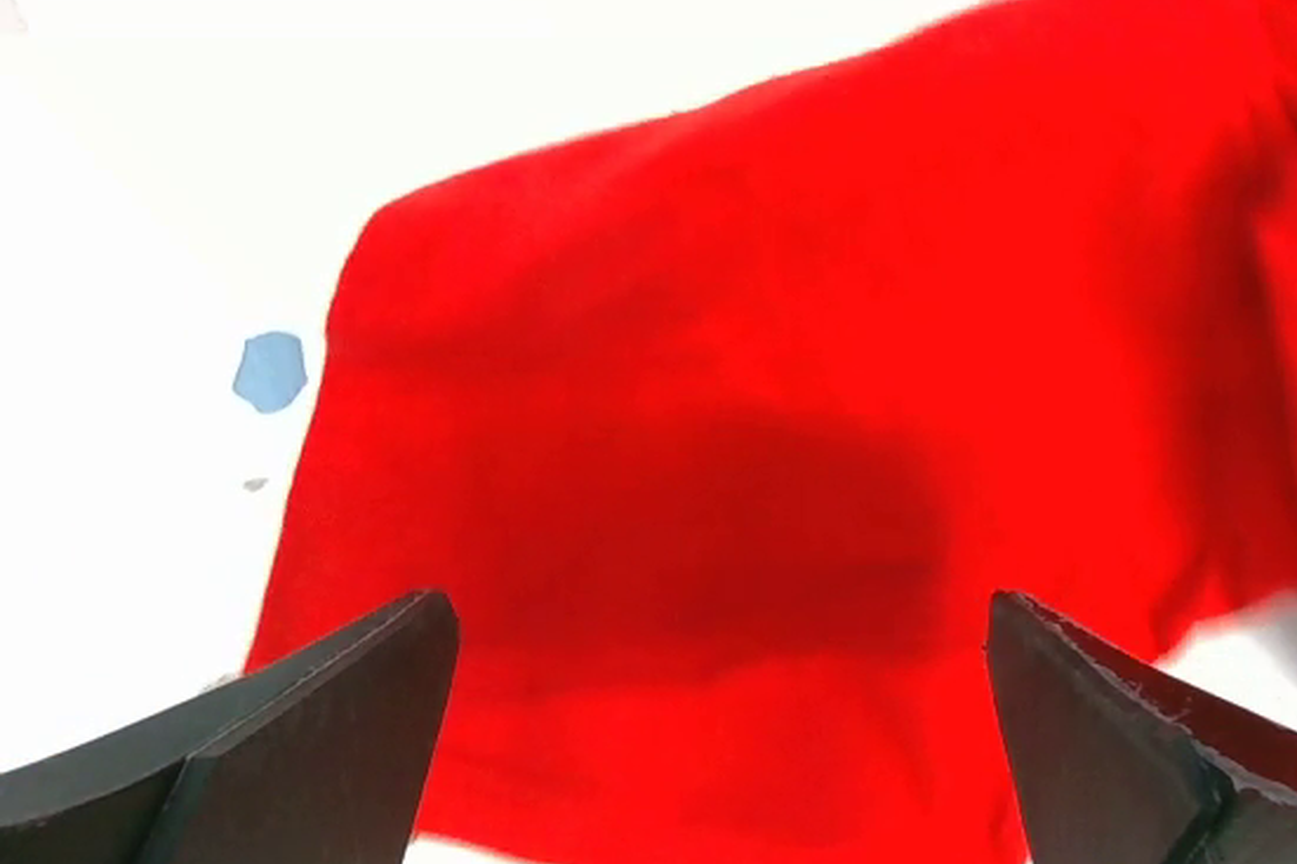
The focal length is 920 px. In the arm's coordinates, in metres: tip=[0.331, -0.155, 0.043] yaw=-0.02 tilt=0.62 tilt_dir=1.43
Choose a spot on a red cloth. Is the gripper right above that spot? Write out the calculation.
Red cloth: pixel (719, 394)
Where the gripper would land: (711, 561)
Offset right in the image ≈ 0.001 m
Offset up in the image ≈ 0.032 m
Image right, in the arm's axes = (cos(yaw), sin(yaw)) = (cos(-0.02), sin(-0.02)) = (1.000, -0.020)
Image up, in the arm's axes = (-sin(yaw), cos(yaw)) = (0.020, 1.000)
Move = offset right * image right + offset up * image up = 0.001 * (1.000, -0.020) + 0.032 * (0.020, 1.000) = (0.002, 0.032) m
Target = tip + move = (0.331, -0.155) + (0.002, 0.032) = (0.333, -0.123) m
Length of the move = sqrt(0.002^2 + 0.032^2) = 0.032 m
Lined up (within 0.02 m)? 0.032 >= 0.02, so no
